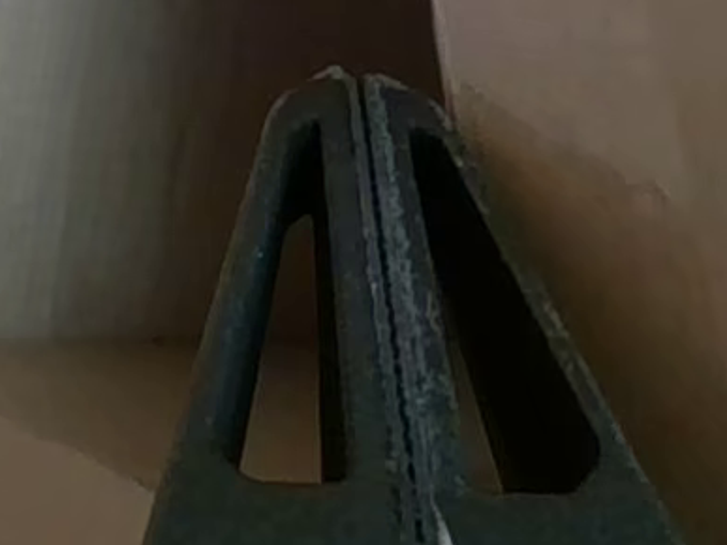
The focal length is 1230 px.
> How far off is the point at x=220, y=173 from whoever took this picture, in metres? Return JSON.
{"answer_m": 0.270}
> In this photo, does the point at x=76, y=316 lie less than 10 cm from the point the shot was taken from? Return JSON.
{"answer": false}
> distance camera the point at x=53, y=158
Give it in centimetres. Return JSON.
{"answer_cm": 23.5}
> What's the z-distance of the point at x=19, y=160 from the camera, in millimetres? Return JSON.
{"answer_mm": 230}
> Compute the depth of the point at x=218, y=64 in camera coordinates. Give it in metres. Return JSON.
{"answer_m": 0.265}
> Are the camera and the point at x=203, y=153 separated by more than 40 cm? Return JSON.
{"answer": false}
